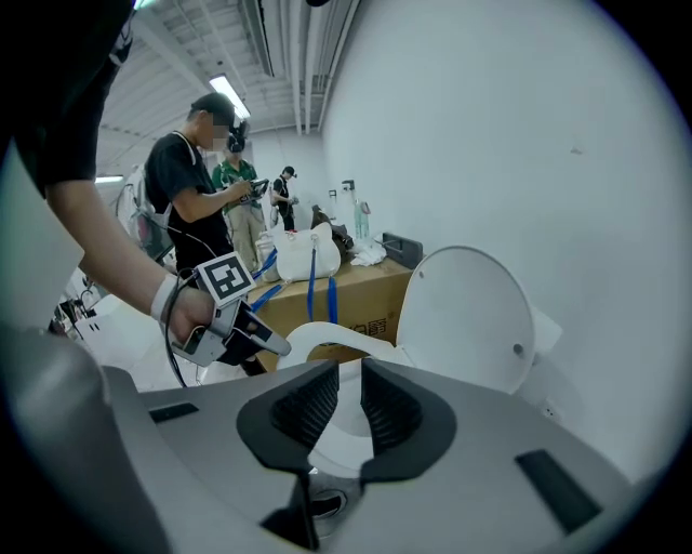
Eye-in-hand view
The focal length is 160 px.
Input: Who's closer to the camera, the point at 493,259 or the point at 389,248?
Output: The point at 493,259
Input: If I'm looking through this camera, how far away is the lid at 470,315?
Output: About 10.7 inches
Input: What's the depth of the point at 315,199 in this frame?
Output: About 132.9 inches
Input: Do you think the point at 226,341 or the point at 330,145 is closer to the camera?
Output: The point at 226,341
